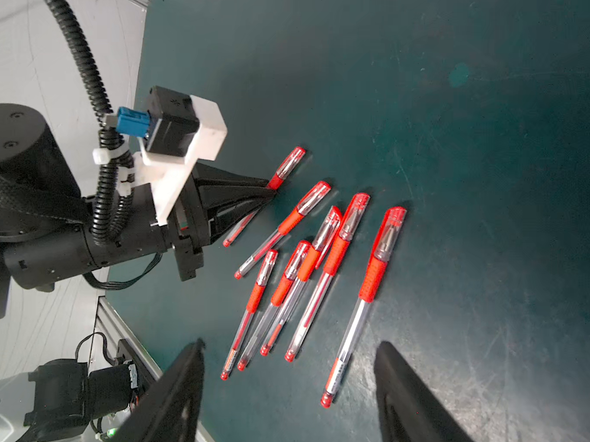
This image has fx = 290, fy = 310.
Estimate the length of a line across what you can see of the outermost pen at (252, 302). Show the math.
True span ≈ 14.8 cm
Edges: (224, 379), (273, 250)
Apparent span = √((273 - 224)² + (379 - 250)²) = 138 px
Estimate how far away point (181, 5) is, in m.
0.582
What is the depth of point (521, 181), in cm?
15.7
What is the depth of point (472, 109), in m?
0.180
